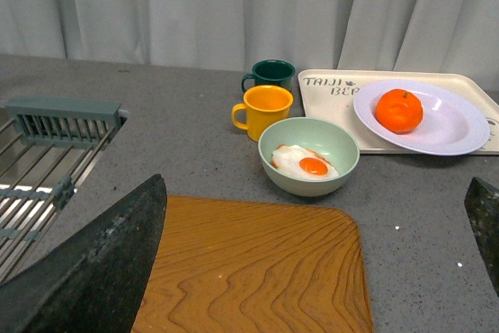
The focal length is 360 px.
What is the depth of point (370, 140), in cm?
59.3
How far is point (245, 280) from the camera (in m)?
0.363
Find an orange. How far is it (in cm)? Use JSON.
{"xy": [399, 108], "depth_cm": 58.2}
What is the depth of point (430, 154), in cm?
53.8
